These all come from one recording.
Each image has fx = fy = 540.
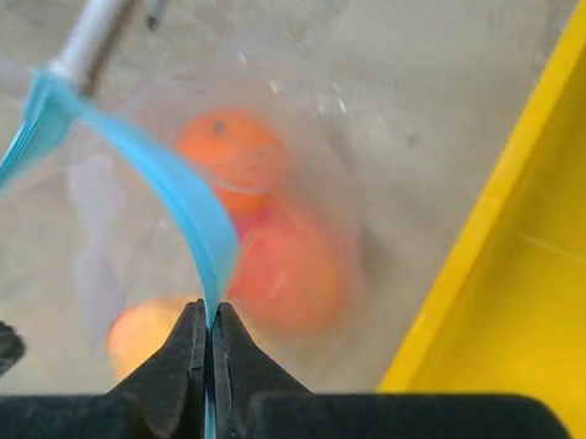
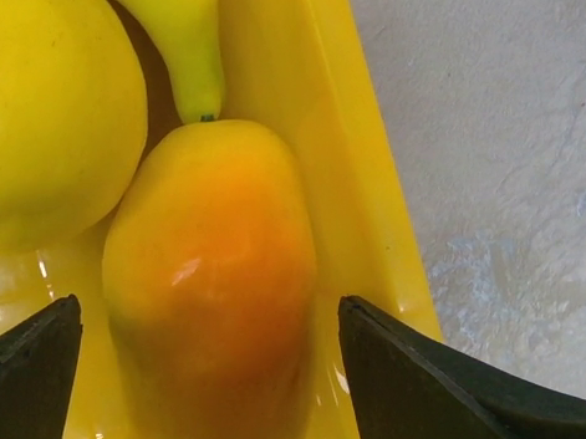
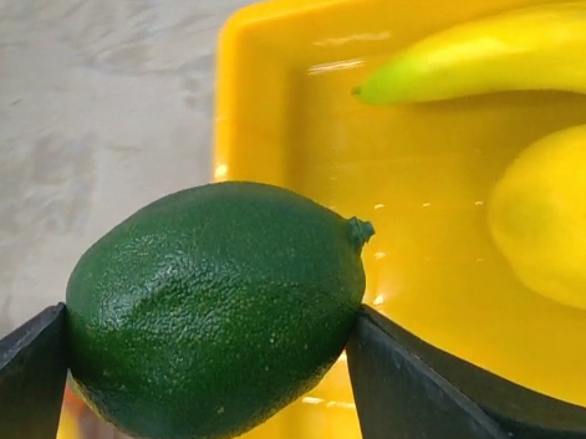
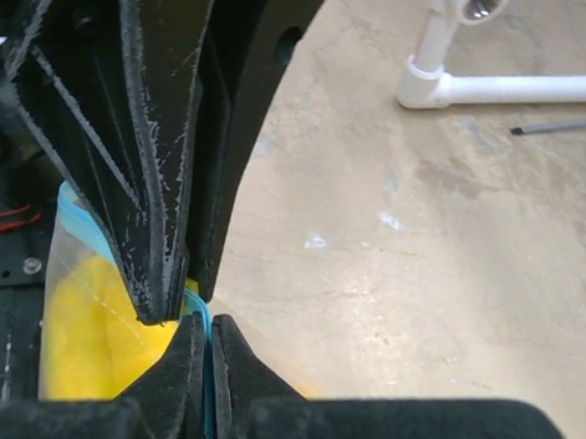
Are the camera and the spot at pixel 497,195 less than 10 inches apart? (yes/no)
no
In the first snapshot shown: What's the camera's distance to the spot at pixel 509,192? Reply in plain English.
From where the picture was taken, the spot at pixel 509,192 is about 10.7 inches away.
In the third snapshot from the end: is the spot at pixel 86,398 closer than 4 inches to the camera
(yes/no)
no
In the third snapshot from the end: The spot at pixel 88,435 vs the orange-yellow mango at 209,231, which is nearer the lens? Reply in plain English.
For the spot at pixel 88,435 versus the orange-yellow mango at 209,231, closer to the camera is the orange-yellow mango at 209,231.
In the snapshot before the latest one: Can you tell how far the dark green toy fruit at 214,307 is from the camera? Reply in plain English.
The dark green toy fruit at 214,307 appears at a camera distance of 4.5 inches.
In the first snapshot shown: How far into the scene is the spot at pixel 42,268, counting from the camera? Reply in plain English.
The spot at pixel 42,268 sits 16.7 inches from the camera.
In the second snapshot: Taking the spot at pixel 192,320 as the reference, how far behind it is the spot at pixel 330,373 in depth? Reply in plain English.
Along the viewing axis, the spot at pixel 330,373 lies beyond the spot at pixel 192,320 by 2.3 inches.
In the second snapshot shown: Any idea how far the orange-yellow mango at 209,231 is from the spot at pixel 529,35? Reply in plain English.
In the real scene, the orange-yellow mango at 209,231 and the spot at pixel 529,35 are separated by 6.3 inches, point to point.
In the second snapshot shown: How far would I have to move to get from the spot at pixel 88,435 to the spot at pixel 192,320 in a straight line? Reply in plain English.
The direct distance between the spot at pixel 88,435 and the spot at pixel 192,320 works out to 3.1 inches.
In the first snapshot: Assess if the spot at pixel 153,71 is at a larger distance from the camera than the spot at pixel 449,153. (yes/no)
yes
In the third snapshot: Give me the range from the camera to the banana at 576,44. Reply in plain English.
The distance between the lens and the banana at 576,44 is 8.7 inches.
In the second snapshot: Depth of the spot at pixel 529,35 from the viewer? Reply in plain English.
The scene depth at the spot at pixel 529,35 is 8.6 inches.
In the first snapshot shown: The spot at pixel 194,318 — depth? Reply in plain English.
The camera sees the spot at pixel 194,318 at a depth of 4.9 inches.
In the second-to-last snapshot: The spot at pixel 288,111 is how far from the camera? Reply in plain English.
Seen from the camera, the spot at pixel 288,111 lies at a depth of 13.1 inches.
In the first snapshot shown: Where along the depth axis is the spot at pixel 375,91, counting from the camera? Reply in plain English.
The scene depth at the spot at pixel 375,91 is 14.4 inches.
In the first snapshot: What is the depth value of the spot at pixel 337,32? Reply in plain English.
The camera is separated from the spot at pixel 337,32 by 15.1 inches.
